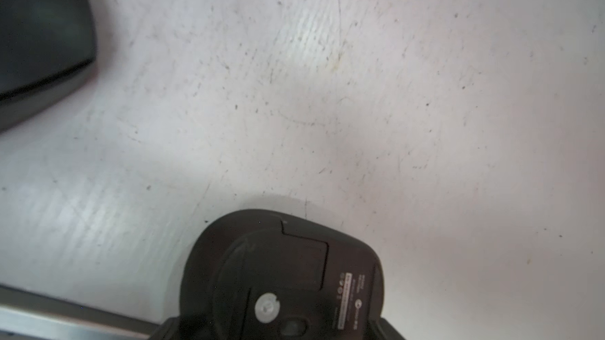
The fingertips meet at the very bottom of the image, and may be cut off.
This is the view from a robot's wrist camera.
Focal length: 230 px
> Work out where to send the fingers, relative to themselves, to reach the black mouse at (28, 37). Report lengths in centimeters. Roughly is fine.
8 cm left, then 10 cm up, then 2 cm forward
